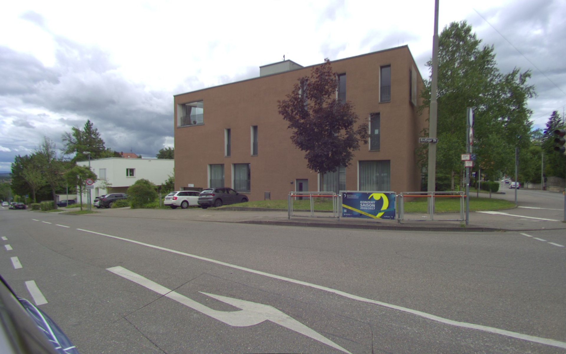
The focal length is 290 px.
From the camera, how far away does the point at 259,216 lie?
548 inches

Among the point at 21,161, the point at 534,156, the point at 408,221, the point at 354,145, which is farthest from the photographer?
the point at 21,161

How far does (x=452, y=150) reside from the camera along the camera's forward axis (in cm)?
1775

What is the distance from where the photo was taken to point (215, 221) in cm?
1395

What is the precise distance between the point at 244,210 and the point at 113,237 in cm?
816

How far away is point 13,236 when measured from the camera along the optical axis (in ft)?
37.4

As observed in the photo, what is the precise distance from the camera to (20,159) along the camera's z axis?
64806mm

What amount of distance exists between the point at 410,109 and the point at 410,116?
1.53 ft

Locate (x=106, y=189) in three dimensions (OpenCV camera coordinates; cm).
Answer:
(-2546, 200, 4361)

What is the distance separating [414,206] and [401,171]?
5.72 meters

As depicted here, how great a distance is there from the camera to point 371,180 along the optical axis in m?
21.1

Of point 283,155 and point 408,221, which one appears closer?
point 408,221

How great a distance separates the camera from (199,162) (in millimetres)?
29403

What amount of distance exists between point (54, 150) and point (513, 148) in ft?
152

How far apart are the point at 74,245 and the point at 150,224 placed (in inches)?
232

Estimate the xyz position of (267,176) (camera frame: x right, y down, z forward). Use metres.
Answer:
(-0.92, 0.08, 25.08)

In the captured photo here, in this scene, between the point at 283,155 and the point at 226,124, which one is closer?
the point at 283,155

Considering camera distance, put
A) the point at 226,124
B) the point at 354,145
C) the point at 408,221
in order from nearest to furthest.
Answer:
1. the point at 408,221
2. the point at 354,145
3. the point at 226,124

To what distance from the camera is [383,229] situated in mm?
9534

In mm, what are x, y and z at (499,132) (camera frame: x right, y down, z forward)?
(13555, -2565, 18054)

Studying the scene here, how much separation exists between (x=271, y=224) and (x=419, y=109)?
16.1 m

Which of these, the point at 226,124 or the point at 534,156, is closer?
the point at 534,156

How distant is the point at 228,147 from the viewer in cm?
2791
